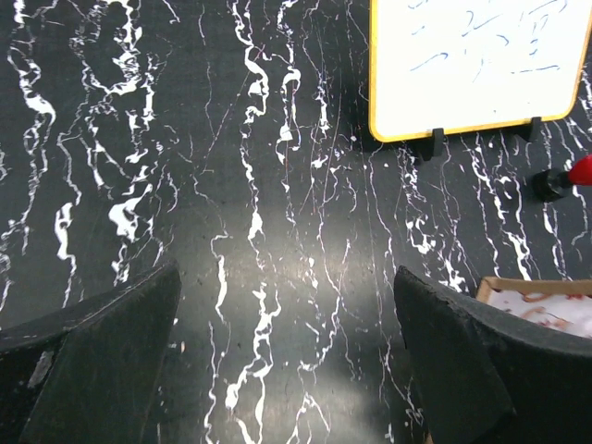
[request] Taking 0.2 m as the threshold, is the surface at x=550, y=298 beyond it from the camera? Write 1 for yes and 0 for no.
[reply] 1
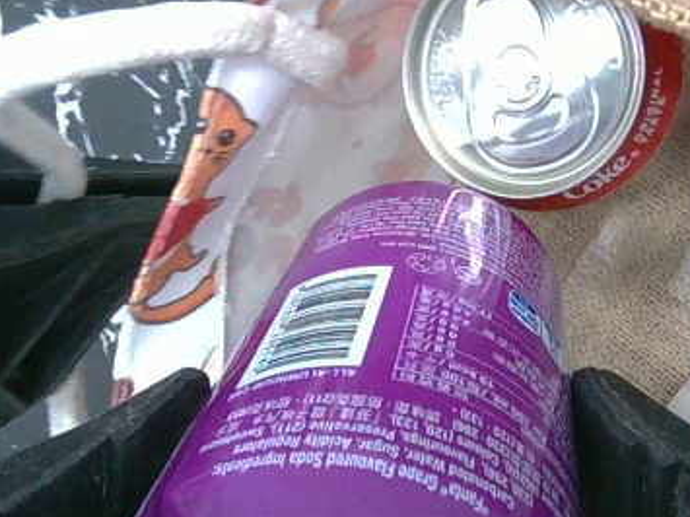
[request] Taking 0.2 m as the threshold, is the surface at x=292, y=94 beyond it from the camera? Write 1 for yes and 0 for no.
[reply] 0
